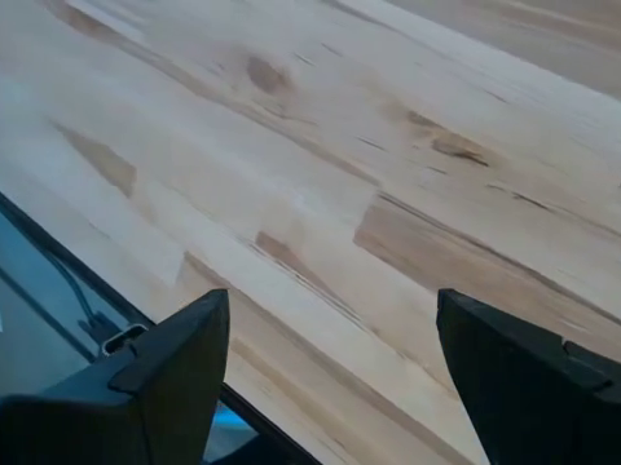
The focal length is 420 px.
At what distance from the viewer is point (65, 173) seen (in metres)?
0.402

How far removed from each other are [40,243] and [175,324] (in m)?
0.461

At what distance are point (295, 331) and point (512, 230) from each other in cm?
16.8

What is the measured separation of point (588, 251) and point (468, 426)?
135 mm

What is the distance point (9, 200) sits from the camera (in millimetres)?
463

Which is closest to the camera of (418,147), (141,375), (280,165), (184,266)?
(141,375)

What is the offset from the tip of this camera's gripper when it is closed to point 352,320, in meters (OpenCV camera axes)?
(0.021, 0.043, 0.183)

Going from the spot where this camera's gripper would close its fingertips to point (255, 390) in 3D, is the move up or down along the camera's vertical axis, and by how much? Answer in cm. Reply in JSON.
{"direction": "down", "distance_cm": 11.6}

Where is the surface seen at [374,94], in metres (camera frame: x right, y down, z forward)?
(0.037, -0.080, 0.245)

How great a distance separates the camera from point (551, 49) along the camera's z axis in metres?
0.201

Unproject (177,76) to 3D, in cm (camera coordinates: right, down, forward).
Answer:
(-9.8, -11.5, 30.8)

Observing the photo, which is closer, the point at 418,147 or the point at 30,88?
the point at 418,147

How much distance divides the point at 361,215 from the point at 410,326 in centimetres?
7.9

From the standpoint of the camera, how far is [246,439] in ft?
1.240

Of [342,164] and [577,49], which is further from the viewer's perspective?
[342,164]

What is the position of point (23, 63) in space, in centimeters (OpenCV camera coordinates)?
(-27.3, -16.1, 39.0)

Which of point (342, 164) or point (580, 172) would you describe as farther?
point (342, 164)

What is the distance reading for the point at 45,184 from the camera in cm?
42.1

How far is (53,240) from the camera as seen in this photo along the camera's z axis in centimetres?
44.1

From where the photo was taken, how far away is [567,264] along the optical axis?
222 mm

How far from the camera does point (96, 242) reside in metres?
0.406

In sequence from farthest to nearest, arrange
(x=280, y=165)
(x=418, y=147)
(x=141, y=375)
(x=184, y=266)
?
(x=184, y=266) > (x=280, y=165) > (x=418, y=147) > (x=141, y=375)

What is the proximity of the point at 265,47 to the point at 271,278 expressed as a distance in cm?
16.1

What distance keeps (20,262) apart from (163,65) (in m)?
0.392

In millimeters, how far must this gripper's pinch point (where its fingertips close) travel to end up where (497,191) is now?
156

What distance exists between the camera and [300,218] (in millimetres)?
290

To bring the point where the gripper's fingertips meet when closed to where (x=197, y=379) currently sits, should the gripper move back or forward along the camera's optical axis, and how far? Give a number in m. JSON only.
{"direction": "back", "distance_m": 0.029}
